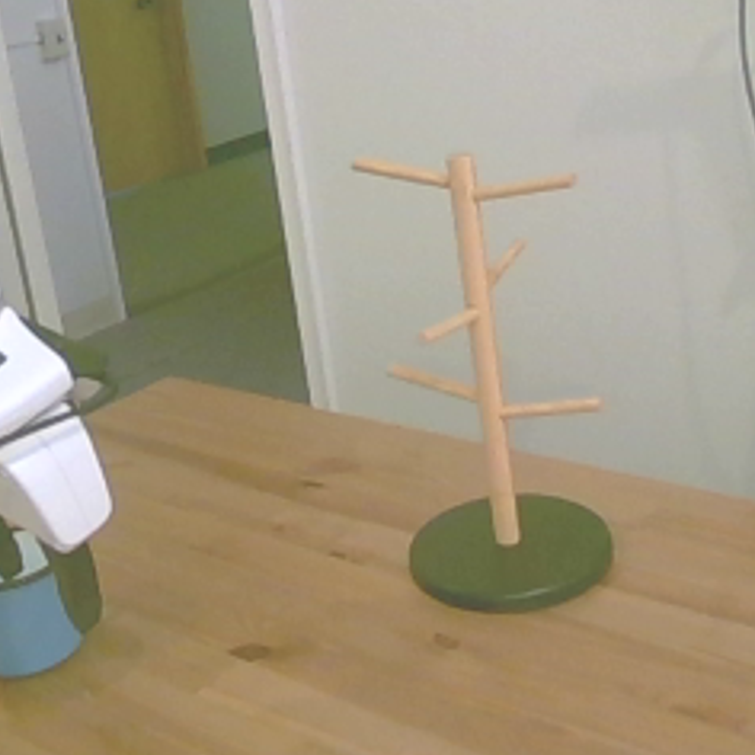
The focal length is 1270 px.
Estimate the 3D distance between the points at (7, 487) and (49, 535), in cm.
3.7
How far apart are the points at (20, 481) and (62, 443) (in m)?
0.029
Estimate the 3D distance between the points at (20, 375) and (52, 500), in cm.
6.9
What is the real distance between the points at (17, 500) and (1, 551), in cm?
14.6
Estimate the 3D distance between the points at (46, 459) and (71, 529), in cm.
4.4
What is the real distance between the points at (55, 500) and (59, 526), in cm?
1.5
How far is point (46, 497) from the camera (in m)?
0.672
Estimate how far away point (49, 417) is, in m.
0.682
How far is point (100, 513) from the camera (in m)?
0.697
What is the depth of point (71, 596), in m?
0.753
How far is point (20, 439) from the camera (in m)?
0.670
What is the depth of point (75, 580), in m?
0.751
